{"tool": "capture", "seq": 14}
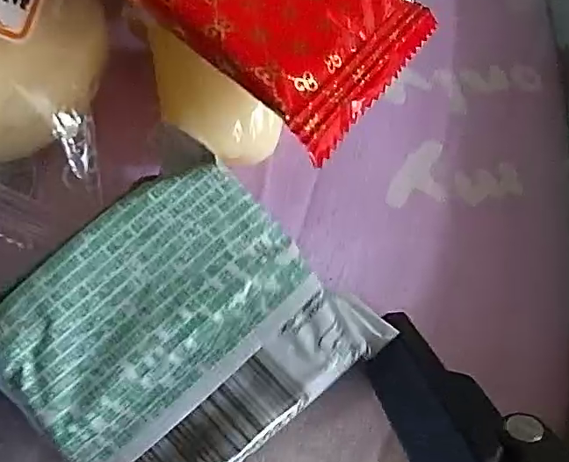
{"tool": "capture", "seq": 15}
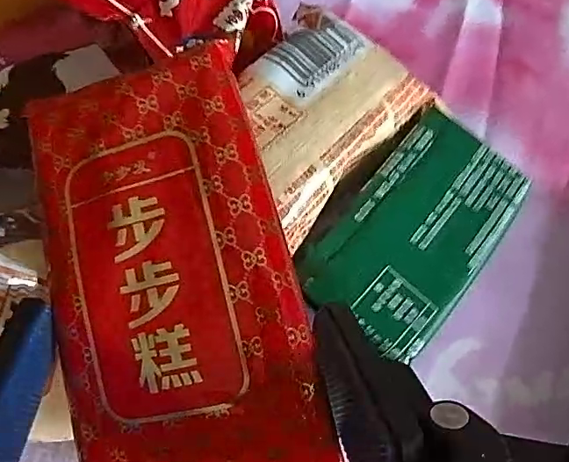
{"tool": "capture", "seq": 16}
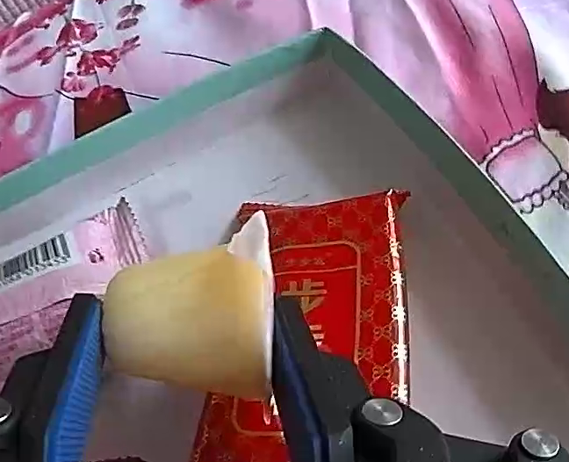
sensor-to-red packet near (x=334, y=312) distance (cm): 15.2
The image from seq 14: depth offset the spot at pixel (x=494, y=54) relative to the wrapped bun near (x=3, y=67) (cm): 7.5
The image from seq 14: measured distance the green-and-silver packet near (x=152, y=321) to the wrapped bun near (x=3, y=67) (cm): 6.0
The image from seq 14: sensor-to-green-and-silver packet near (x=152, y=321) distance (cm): 9.0
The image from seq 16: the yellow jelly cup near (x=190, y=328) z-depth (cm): 10.2
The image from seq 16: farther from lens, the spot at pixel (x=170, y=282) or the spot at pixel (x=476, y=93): spot at pixel (x=476, y=93)
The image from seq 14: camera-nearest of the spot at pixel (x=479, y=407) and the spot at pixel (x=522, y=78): spot at pixel (x=479, y=407)
